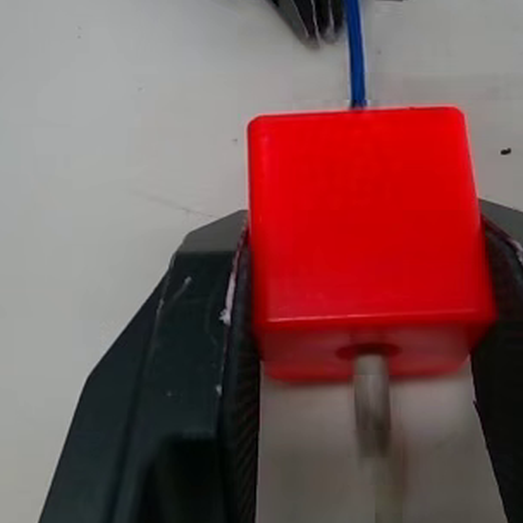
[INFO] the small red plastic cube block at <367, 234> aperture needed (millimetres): 27
